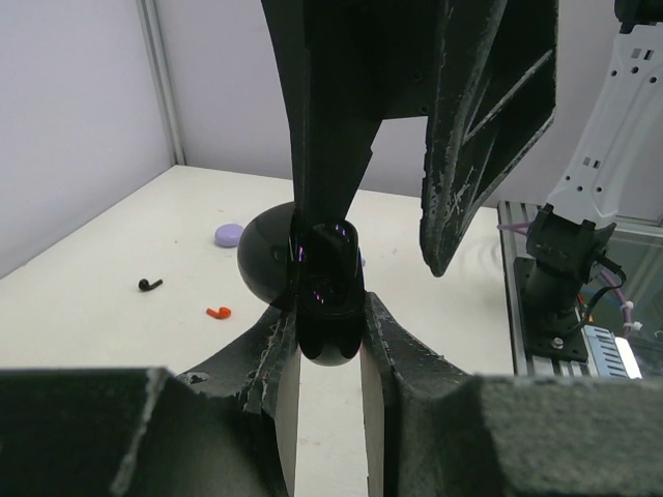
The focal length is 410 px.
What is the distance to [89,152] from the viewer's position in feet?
2.357

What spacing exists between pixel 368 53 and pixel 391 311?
42.4 centimetres

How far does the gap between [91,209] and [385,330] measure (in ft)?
2.603

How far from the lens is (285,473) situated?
98 mm

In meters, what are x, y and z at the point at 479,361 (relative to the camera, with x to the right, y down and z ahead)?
(0.172, 0.128, 0.472)

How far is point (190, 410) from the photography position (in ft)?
0.144

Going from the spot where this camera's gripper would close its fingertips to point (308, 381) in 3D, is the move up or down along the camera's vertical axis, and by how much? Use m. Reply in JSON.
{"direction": "down", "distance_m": 0.124}

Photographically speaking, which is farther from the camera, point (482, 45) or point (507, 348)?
point (507, 348)

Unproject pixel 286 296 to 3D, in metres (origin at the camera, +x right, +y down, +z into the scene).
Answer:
(-0.013, 0.012, 0.115)

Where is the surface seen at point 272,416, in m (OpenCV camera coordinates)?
(-0.012, 0.032, 0.080)

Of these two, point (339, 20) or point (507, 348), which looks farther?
point (507, 348)

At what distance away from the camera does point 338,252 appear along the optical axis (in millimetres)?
123

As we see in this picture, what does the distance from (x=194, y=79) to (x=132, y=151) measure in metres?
0.200

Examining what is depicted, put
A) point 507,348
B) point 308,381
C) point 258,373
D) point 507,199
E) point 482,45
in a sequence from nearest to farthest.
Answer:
point 258,373 → point 482,45 → point 308,381 → point 507,348 → point 507,199

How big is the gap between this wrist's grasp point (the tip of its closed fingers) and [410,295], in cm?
43.5

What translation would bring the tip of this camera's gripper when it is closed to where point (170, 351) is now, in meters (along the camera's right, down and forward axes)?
(-0.190, 0.098, 0.326)

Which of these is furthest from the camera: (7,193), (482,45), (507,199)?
(507,199)

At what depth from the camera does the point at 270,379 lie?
0.256 feet

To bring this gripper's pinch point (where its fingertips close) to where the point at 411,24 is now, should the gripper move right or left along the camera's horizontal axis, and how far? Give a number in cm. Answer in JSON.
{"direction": "right", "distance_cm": 2.8}

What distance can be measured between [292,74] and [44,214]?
2.282 feet

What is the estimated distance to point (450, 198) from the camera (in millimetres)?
109

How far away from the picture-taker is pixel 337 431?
39.8 cm

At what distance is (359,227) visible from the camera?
71.5cm

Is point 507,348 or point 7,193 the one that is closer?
point 507,348

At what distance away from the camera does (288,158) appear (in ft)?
2.924

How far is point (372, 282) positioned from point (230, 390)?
0.534 m

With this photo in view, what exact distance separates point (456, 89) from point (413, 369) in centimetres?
7.0
